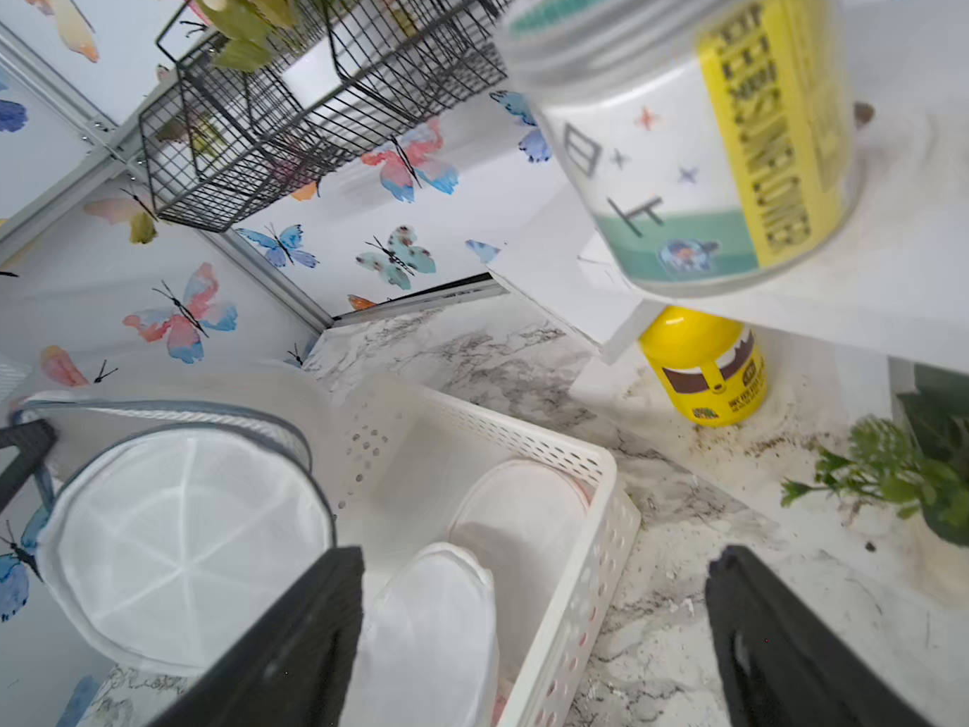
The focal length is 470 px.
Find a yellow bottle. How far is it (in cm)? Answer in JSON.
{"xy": [705, 356], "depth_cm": 29.2}
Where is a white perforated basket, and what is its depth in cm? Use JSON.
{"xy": [423, 442], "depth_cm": 52.1}
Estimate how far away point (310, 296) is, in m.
0.882
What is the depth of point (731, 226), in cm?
13.1
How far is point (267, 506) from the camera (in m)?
0.263
